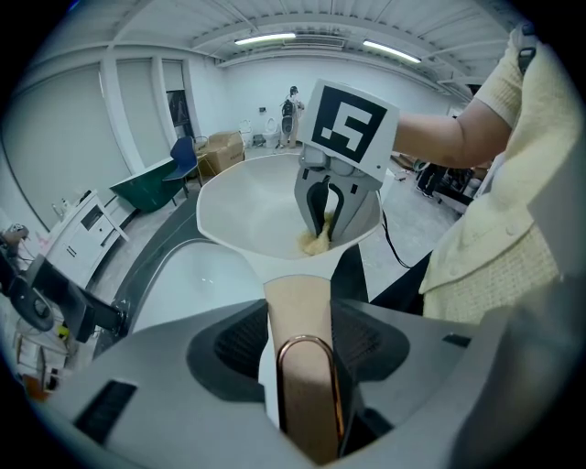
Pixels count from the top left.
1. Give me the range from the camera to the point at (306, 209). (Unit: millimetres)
197 millimetres
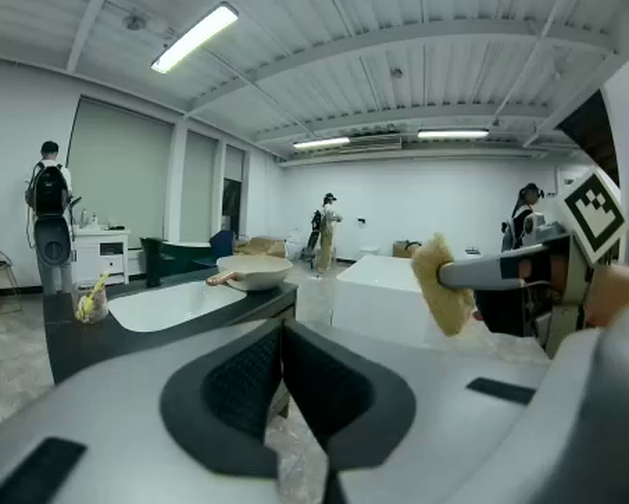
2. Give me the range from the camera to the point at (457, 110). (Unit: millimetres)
2540 millimetres
